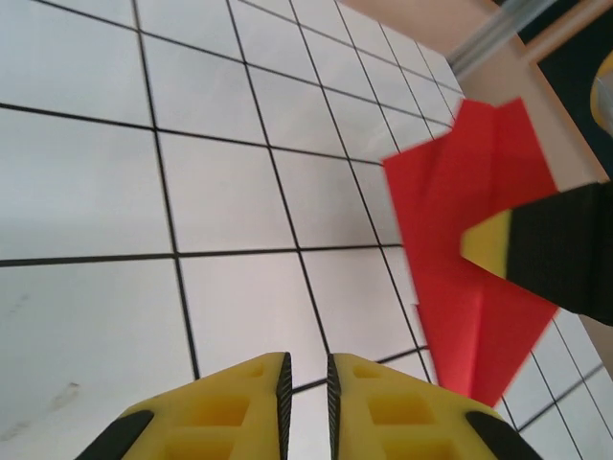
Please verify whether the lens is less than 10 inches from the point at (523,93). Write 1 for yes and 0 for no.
0
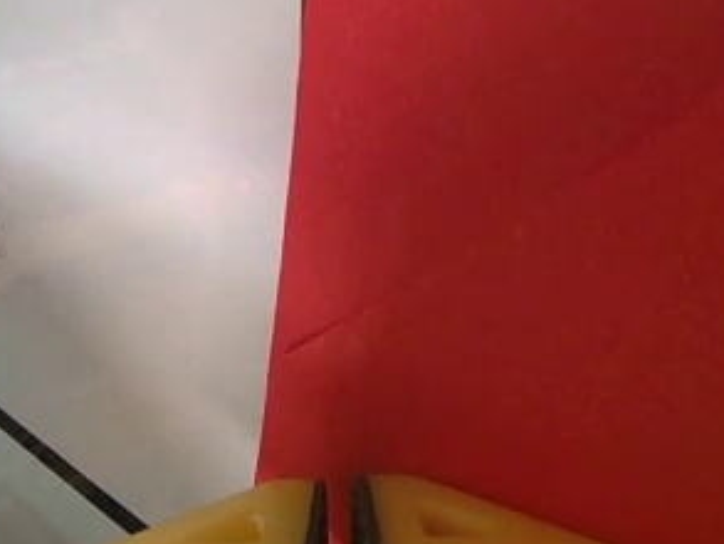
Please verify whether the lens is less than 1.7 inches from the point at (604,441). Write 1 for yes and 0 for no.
0
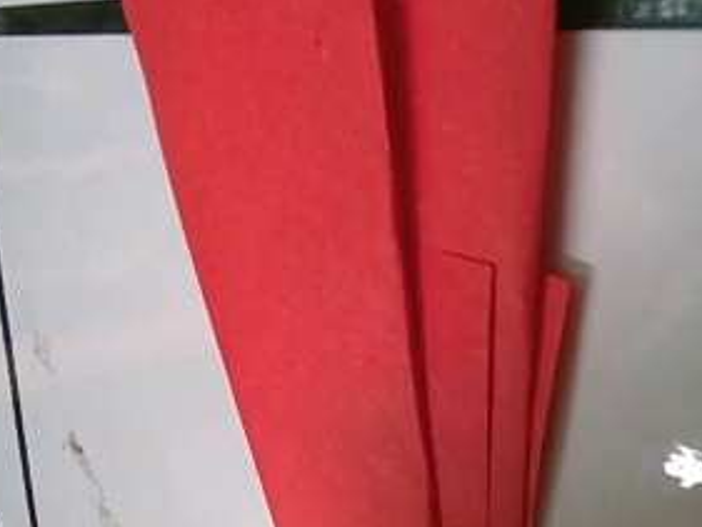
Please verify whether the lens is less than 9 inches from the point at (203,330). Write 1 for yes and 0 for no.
1
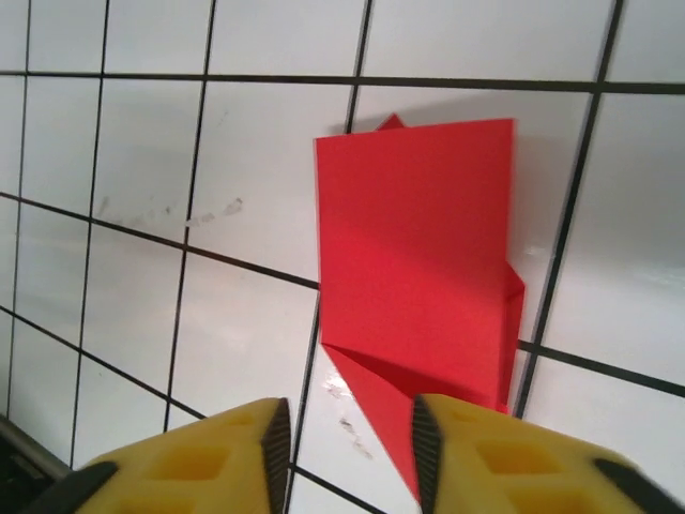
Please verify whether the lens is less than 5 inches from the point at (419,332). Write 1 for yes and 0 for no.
0
